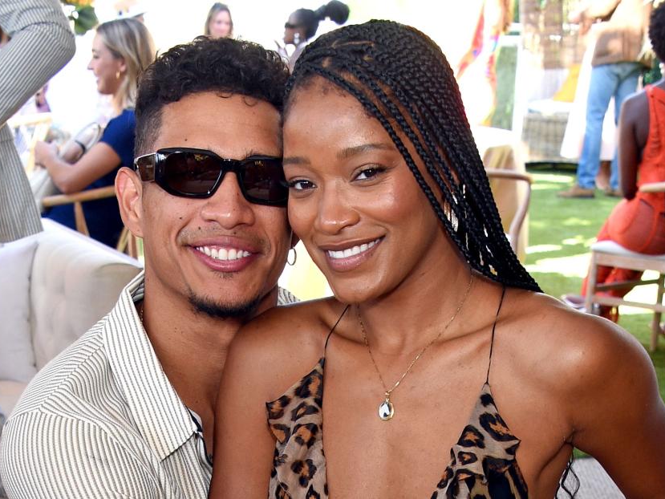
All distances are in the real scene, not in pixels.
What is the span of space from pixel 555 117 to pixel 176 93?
12.6 meters

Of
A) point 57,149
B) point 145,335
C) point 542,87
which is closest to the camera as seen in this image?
point 145,335

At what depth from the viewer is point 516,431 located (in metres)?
1.71

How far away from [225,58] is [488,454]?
970 millimetres

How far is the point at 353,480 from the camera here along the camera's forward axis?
1781 millimetres

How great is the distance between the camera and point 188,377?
2.20m

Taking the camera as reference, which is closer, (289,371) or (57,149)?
(289,371)

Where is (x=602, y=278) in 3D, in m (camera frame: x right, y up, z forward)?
(1.66, -0.18, 6.24)

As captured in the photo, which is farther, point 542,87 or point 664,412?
point 542,87

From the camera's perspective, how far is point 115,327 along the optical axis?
2.04 meters

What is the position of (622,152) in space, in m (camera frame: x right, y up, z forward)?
(1.73, 0.58, 6.05)

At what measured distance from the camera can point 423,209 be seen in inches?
67.7

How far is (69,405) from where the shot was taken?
179 centimetres

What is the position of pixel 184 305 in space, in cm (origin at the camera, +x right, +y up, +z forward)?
(-31, -12, 214)

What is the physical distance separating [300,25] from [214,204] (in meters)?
5.92

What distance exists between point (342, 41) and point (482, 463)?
75 centimetres

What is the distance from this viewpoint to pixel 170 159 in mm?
2043

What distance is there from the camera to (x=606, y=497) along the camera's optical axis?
412cm

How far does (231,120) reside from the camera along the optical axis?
205 cm

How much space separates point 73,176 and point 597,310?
3318 millimetres

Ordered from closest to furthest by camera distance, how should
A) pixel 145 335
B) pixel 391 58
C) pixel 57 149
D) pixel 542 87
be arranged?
pixel 391 58 < pixel 145 335 < pixel 57 149 < pixel 542 87

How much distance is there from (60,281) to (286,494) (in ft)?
7.64

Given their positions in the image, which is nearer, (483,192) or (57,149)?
(483,192)
